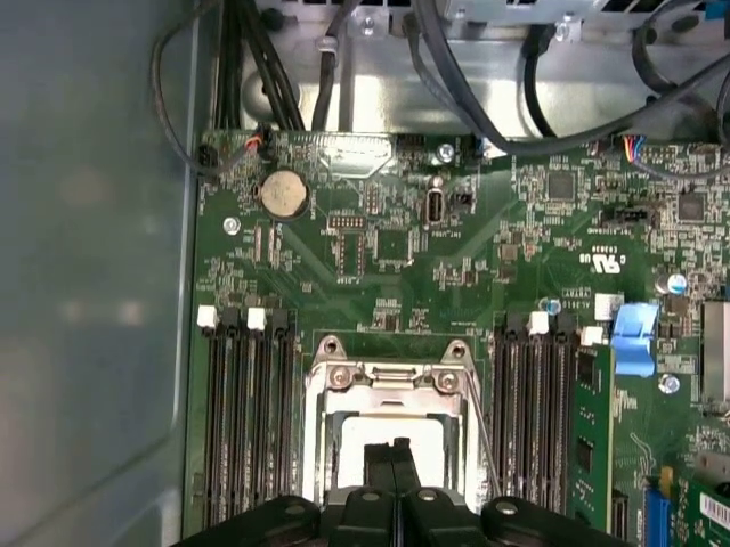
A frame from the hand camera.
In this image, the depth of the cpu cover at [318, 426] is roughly 19.5 centimetres.
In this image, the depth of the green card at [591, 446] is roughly 17.5 centimetres.
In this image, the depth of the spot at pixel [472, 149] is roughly 19.5 centimetres.
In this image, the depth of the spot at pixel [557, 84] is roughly 21.6 centimetres.
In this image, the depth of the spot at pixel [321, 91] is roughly 21.9 centimetres.
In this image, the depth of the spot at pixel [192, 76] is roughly 19.7 centimetres.
